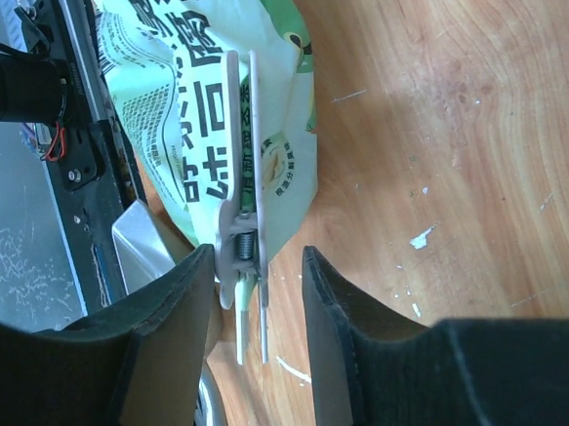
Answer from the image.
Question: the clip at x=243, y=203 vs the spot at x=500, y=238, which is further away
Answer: spot at x=500, y=238

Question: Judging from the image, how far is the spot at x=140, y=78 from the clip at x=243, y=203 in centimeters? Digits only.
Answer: 11.6

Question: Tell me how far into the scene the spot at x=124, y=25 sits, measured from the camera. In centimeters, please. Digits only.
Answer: 19.2

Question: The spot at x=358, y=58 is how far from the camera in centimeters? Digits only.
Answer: 22.0

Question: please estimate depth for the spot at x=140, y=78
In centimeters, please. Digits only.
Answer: 21.7

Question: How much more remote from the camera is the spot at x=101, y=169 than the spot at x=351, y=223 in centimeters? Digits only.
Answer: 13.5

